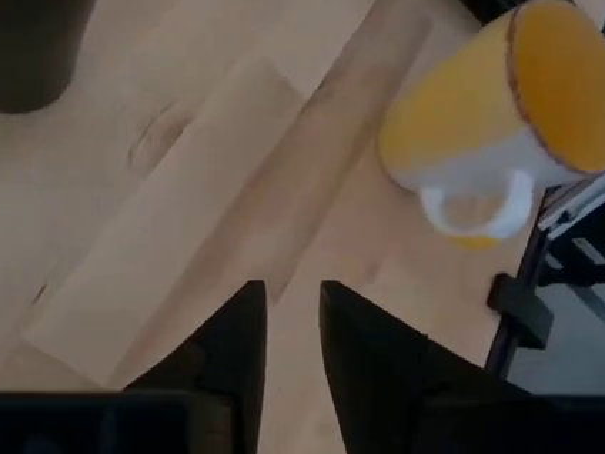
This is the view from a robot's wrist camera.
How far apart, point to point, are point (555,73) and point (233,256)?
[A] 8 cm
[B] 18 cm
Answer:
[B] 18 cm
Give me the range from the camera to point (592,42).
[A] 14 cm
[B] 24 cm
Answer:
[B] 24 cm
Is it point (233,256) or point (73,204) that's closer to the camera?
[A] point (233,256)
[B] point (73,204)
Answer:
[B] point (73,204)
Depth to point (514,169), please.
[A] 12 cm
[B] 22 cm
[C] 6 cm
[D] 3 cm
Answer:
[B] 22 cm
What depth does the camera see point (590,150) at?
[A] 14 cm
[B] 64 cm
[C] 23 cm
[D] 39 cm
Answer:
[C] 23 cm
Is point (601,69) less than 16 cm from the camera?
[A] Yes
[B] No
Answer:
[B] No
